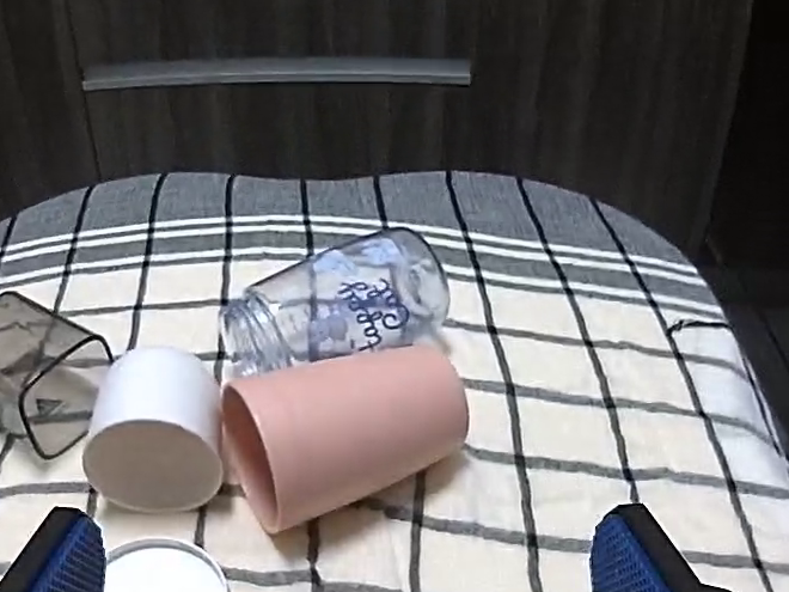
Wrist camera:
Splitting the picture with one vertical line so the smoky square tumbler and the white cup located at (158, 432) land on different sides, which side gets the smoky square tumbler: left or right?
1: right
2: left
2
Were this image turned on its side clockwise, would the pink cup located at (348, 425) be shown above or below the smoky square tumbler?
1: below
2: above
1
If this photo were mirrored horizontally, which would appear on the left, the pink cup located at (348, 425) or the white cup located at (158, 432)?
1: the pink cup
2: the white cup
1
